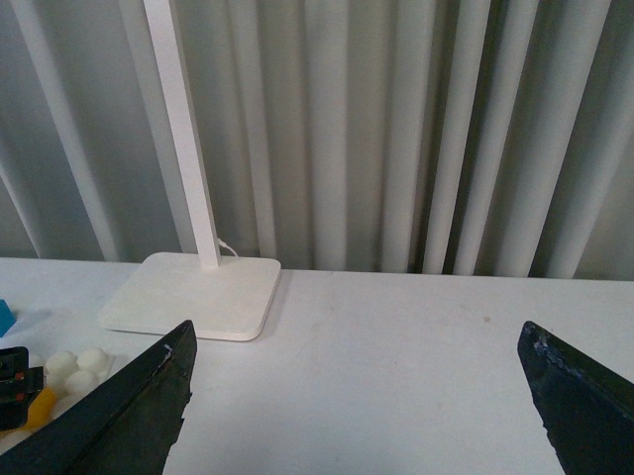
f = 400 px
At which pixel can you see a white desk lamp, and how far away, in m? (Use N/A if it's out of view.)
193,298, 0.51 m

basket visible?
no

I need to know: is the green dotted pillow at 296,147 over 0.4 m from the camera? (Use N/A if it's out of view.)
N/A

